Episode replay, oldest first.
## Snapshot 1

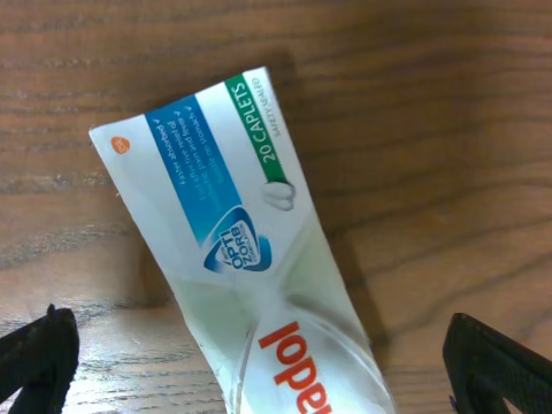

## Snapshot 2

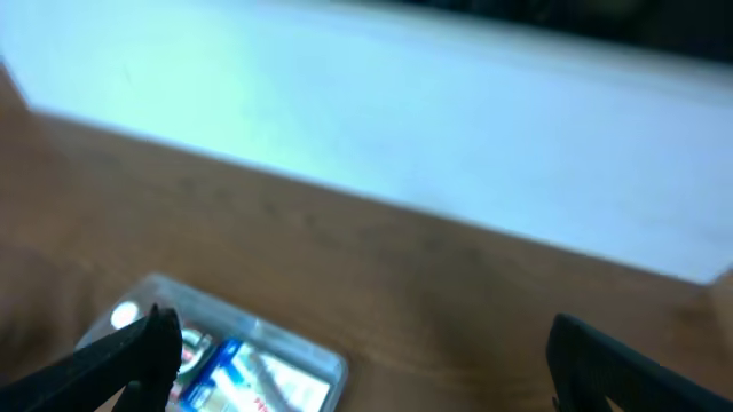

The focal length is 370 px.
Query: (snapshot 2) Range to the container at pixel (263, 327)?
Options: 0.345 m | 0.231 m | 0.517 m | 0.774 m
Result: 0.517 m
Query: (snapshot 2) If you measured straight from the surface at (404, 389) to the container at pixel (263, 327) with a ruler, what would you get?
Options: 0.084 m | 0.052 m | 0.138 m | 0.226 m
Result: 0.226 m
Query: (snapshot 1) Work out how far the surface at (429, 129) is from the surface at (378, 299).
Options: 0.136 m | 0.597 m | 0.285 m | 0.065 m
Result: 0.065 m
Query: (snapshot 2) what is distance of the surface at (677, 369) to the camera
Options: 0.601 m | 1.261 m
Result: 0.601 m
